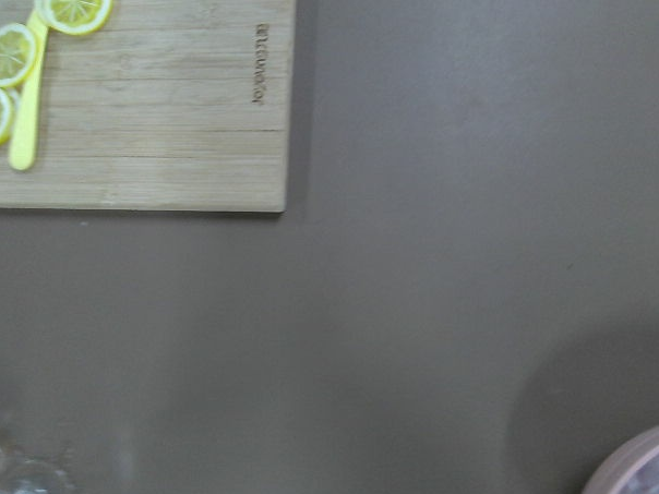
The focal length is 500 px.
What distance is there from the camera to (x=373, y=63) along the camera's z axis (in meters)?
0.383

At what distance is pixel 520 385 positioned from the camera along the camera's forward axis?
0.371 m

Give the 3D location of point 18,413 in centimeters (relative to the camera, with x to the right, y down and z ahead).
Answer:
(-23.8, 12.8, 38.7)

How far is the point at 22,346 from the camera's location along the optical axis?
0.389m

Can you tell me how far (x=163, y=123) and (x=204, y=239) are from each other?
0.094 meters

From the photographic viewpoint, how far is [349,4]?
0.388m

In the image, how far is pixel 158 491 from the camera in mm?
379

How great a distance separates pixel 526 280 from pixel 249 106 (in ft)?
0.803

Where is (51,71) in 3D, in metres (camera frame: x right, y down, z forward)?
(-0.217, -0.137, 0.393)

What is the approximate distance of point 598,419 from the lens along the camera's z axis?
1.210ft

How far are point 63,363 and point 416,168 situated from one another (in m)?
0.307

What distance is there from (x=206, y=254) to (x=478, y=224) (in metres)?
0.205

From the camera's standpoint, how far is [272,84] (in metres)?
0.382

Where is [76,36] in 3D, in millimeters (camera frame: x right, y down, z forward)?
(-197, -165, 393)

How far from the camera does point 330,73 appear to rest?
384 mm

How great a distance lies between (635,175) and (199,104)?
1.083 feet

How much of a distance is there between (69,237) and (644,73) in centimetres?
45.3

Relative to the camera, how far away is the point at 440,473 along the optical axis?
36.9 centimetres
